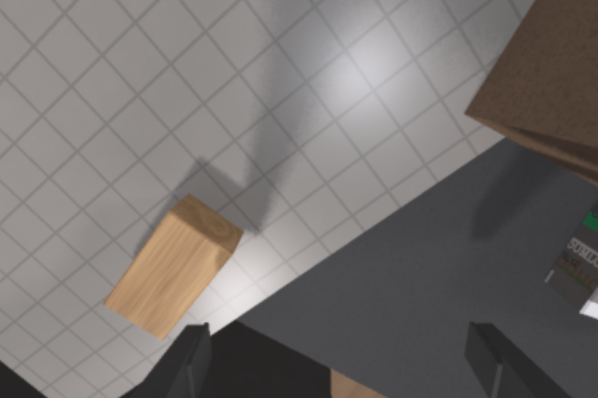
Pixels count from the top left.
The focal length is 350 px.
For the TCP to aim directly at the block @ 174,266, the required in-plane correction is 6 cm left and 2 cm up.
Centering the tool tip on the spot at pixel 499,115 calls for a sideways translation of 5 cm right.
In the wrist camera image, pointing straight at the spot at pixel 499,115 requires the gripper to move up.
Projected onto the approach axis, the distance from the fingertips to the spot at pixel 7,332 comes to 4 cm.
